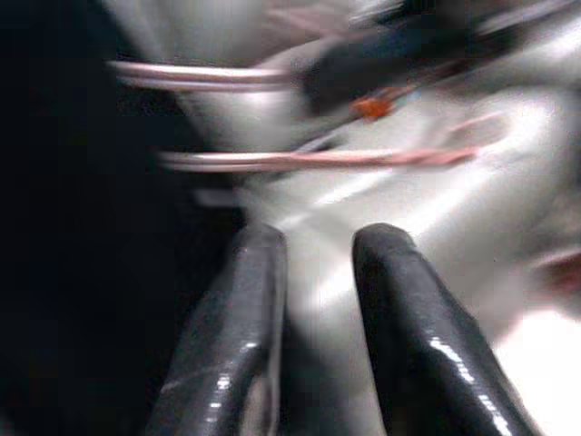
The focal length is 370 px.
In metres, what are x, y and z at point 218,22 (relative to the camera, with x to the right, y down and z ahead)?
(-0.183, -0.472, 0.878)

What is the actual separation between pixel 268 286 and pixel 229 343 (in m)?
0.014

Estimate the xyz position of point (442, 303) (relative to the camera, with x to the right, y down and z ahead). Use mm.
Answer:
(25, 14, 61)

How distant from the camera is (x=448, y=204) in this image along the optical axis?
0.657 m

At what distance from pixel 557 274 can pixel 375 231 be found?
1.018m

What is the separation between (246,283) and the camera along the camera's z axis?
6.6cm

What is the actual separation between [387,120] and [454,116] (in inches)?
6.43

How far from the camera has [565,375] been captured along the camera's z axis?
77.2 centimetres

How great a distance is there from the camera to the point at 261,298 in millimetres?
63

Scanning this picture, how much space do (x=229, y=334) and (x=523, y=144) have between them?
848 mm

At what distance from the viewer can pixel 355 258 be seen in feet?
0.314

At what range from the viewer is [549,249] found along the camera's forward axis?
38.10 inches

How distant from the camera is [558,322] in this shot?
83.7 centimetres

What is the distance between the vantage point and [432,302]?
0.061 metres

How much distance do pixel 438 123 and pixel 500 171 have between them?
24.1 centimetres

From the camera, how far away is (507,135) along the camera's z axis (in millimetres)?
761

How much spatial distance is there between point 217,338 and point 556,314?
3.374 ft

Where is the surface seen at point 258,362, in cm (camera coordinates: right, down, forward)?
(-0.6, 2.2, 5.6)
